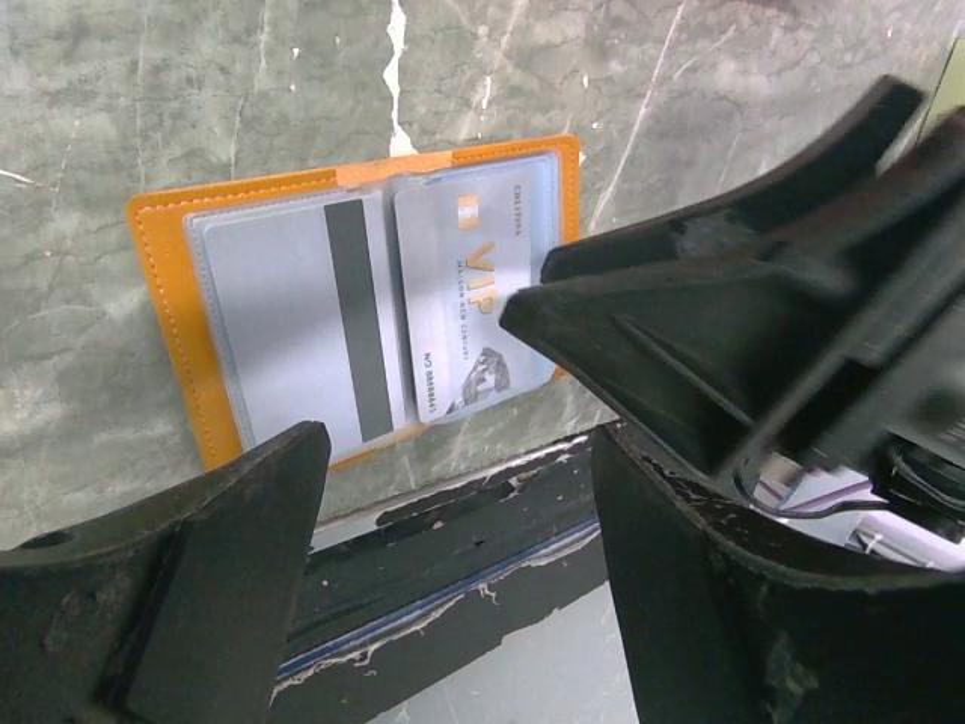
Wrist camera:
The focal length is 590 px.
**Question:** If the silver VIP card at (477, 225) and the grey-striped credit card at (299, 272) were both pushed leftward across the camera's view, which of the grey-striped credit card at (299, 272) or the silver VIP card at (477, 225) would be in the lead?
**Answer:** the grey-striped credit card

**Question:** If the silver VIP card at (477, 225) were packed so it is in the same image column as the grey-striped credit card at (299, 272), would that mean pushing it left?
**Answer:** yes

